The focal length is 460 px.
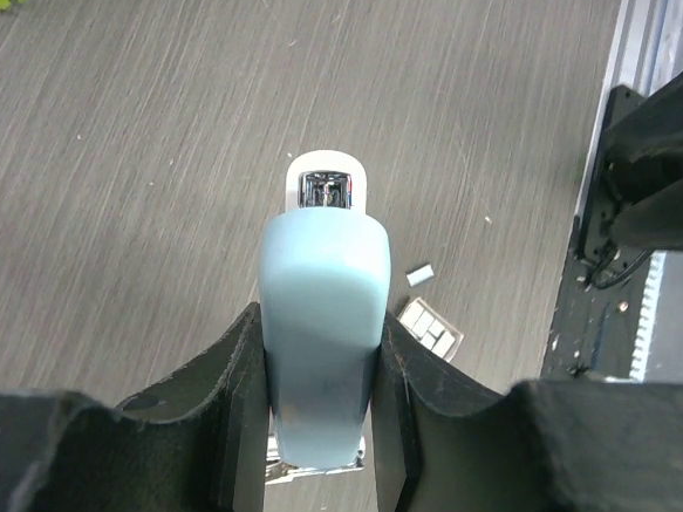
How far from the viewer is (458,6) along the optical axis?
0.443m

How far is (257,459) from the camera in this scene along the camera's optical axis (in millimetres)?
106

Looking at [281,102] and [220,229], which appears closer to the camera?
[220,229]

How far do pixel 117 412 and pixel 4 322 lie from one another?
1.071ft

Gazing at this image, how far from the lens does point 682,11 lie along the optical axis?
1.805 feet

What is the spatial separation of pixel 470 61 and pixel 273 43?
191 millimetres

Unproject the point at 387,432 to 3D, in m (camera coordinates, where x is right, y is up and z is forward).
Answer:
(0.010, -0.038, 0.097)

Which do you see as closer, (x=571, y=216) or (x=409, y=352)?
(x=409, y=352)

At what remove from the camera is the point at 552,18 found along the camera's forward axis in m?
0.483

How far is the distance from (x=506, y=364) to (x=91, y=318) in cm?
34.8

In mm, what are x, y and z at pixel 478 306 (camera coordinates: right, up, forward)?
(124, -46, 419)

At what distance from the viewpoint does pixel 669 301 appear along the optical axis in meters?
0.501

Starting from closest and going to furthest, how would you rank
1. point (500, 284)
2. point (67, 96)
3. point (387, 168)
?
1. point (67, 96)
2. point (387, 168)
3. point (500, 284)

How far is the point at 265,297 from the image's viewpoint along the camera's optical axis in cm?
9.6

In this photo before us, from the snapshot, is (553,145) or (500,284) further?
(553,145)

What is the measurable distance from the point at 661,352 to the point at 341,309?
1.724 feet

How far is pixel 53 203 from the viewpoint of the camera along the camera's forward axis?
1.019 ft

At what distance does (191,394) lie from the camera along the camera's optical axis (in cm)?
7.6

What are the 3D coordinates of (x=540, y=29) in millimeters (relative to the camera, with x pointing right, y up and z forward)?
(205, 233, 475)

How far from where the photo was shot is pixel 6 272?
297 mm

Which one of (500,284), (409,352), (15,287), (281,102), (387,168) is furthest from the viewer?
(500,284)

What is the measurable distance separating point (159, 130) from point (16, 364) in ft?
0.618

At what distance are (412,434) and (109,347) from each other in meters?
0.299
